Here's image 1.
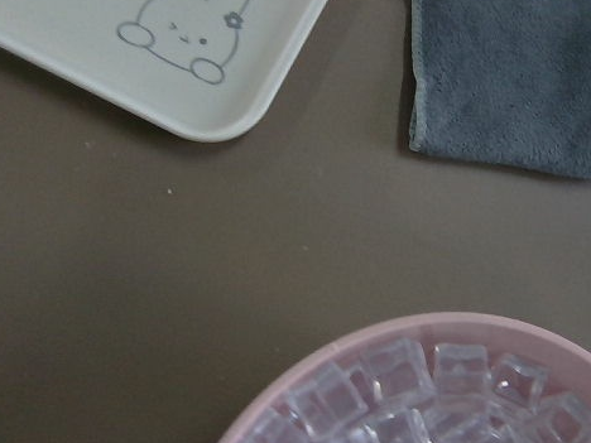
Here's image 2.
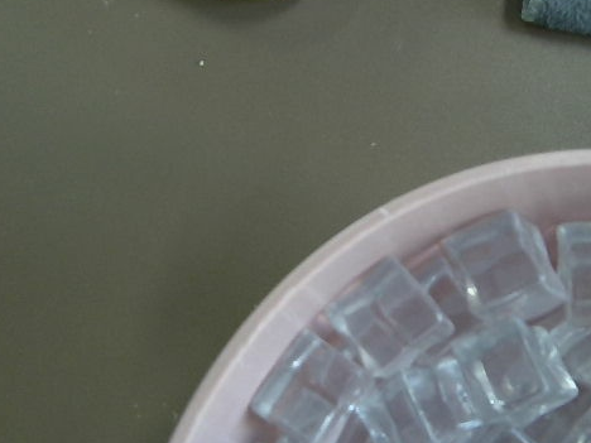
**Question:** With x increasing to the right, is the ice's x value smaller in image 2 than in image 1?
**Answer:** yes

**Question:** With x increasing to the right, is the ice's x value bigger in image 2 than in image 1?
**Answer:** no

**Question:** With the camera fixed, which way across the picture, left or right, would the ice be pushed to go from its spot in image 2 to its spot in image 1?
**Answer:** right

